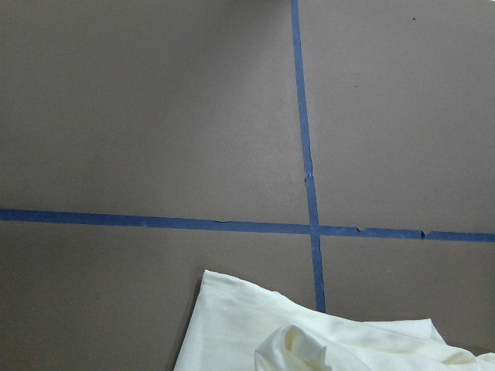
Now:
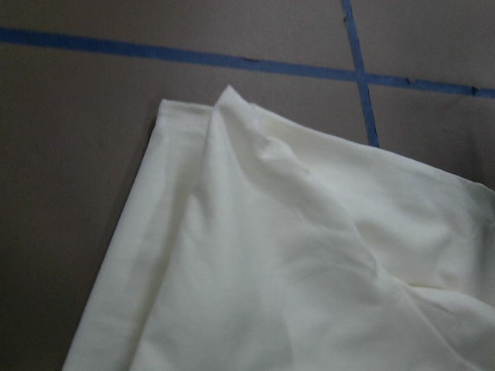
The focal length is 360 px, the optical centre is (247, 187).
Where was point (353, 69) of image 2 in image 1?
[307, 222]
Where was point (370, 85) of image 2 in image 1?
[321, 236]
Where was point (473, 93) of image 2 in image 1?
[422, 237]
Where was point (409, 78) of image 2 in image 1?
[359, 227]
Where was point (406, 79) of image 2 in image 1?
[356, 228]
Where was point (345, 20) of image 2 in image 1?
[306, 180]
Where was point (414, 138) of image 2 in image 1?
[358, 283]
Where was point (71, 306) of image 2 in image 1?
out of view
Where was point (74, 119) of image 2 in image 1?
[83, 278]
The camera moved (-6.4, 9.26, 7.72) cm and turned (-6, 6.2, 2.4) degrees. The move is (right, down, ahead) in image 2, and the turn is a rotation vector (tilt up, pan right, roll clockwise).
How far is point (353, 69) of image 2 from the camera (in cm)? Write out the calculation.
Same point in image 1: (307, 222)
Lens distortion: small
Without the rotation = (307, 222) rotated by (6, -6.2, -2.4) degrees = (268, 182)
Parallax in y = 182 - 69 = 113 px
Pixels from centre = 182 - 187 = -5 px
Depth = (focal length * move down - pixels from centre * move ahead) / parallax = (360 * 9.26 - (-5) * 7.72) / 113 = (3333.6 - (-38.6)) / 113 = 3372.2 / 113 = 29.8 cm
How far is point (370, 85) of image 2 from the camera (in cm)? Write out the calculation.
Same point in image 1: (321, 236)
Lens distortion: small
Without the rotation = (321, 236) rotated by (6, -6.2, -2.4) degrees = (282, 195)
Parallax in y = 195 - 85 = 110 px
Pixels from centre = 195 - 187 = 8 px
Depth = (focal length * move down - pixels from centre * move ahead) / parallax = (360 * 9.26 - 8 * 7.72) / 110 = (3333.6 - 61.76) / 110 = 3271.84 / 110 = 29.7 cm
